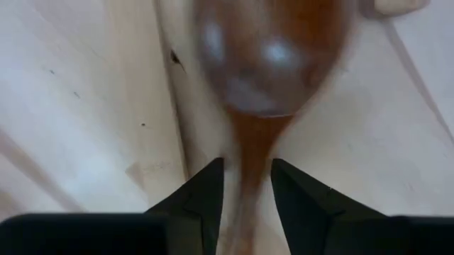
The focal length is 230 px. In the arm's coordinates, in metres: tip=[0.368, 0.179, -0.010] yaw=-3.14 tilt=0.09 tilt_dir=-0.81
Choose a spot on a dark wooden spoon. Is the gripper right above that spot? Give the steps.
Dark wooden spoon: at (270, 41)
Going straight down, the gripper lands at: (249, 166)
Gap right in the image ≈ 0.007 m
Gap up in the image ≈ 0.056 m
Image right, in the arm's axes = (cos(yaw), sin(yaw)) = (cos(-3.14), sin(-3.14)) = (-1.000, -0.002)
Image up, in the arm's axes = (-sin(yaw), cos(yaw)) = (0.002, -1.000)
Move = gap right * image right + gap up * image up = 0.007 * (-1.000, -0.002) + 0.056 * (0.002, -1.000) = (-0.007, -0.056) m
Goal = tip + move = (0.368, 0.179) + (-0.007, -0.056) = (0.361, 0.123) m
Distance to move = sqrt((-0.007)^2 + (-0.056)^2) = 0.056 m
Lined up (within 0.02 m)? 0.056 >= 0.02, so no
